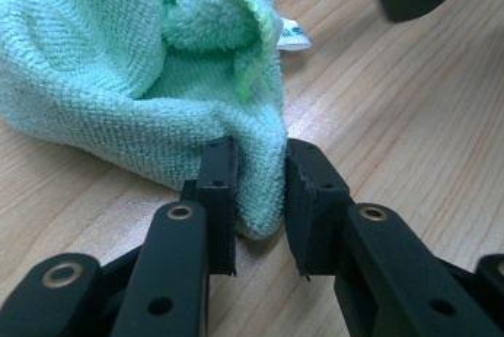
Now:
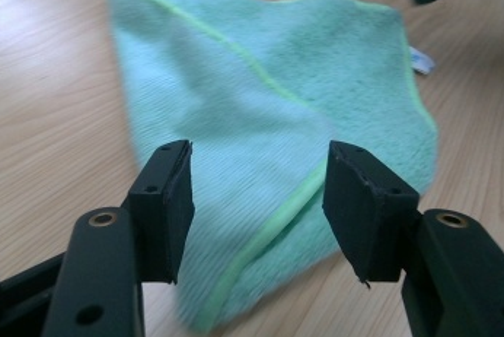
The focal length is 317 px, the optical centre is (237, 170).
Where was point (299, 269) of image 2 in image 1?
hidden
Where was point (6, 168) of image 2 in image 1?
out of view
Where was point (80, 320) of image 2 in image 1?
on the gripper
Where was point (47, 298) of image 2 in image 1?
on the gripper
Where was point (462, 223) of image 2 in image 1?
on the gripper
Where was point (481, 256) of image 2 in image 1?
on the gripper
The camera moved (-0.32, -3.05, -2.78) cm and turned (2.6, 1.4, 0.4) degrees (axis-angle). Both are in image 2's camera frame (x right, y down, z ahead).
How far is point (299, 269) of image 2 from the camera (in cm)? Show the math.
Same point in image 1: hidden, so can't triangulate
Depth by eye ≈ 14.0 cm
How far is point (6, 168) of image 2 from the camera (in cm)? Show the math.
Same point in image 1: out of view, so can't triangulate
Depth by eye ≈ 15.9 cm
